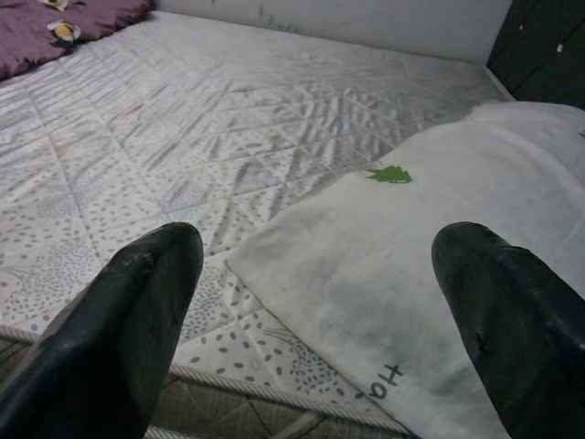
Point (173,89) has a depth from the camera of 844 millimetres.
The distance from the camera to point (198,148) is 659 millimetres.
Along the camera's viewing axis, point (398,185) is 392 millimetres out.
